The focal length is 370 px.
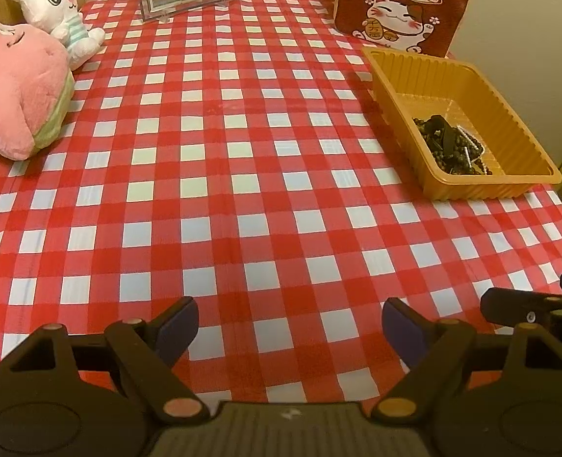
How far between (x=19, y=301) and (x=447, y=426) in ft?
1.082

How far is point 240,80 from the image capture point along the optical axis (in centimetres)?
48.1

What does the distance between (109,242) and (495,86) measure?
1.217m

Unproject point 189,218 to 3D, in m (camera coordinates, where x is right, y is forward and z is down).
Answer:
(-0.086, 0.335, -0.009)

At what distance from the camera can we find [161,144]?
39.4 cm

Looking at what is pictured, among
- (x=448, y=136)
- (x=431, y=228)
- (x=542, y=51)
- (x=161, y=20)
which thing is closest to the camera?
(x=431, y=228)

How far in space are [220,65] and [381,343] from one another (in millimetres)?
438

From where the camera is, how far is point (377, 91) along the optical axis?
0.467 metres

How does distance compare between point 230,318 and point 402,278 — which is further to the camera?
point 402,278

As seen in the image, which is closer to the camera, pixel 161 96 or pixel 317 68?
pixel 161 96

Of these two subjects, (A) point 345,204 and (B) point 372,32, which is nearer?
(A) point 345,204

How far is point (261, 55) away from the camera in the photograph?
53.1 cm

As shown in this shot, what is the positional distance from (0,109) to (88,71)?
0.247 metres

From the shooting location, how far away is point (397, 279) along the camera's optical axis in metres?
0.320

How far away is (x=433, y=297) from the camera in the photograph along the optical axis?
311 millimetres

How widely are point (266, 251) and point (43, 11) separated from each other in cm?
43.7

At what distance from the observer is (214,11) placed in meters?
0.624

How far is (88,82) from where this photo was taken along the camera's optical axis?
17.60 inches

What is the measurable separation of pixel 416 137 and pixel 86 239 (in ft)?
1.146

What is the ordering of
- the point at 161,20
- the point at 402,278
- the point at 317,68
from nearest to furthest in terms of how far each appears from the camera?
the point at 402,278 → the point at 317,68 → the point at 161,20

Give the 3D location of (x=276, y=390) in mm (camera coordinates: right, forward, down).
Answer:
(-4, 250, 119)

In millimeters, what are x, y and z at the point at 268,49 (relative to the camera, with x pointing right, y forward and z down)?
(-23, 546, -290)

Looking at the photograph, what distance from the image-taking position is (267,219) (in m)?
0.345
